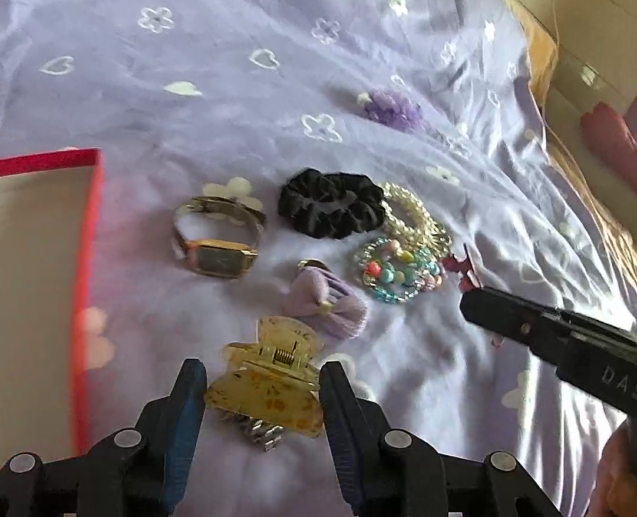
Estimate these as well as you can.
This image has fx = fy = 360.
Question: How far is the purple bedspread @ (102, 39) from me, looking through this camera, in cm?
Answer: 30.6 cm

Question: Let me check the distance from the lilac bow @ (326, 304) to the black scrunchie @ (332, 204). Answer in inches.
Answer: 3.3 in

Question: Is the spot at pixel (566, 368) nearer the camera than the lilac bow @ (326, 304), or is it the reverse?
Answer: The spot at pixel (566, 368)

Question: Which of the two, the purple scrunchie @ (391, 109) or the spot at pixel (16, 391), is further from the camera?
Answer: The purple scrunchie @ (391, 109)

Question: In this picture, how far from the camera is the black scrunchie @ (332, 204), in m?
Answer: 0.259 m

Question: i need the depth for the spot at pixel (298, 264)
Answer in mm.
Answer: 237 mm

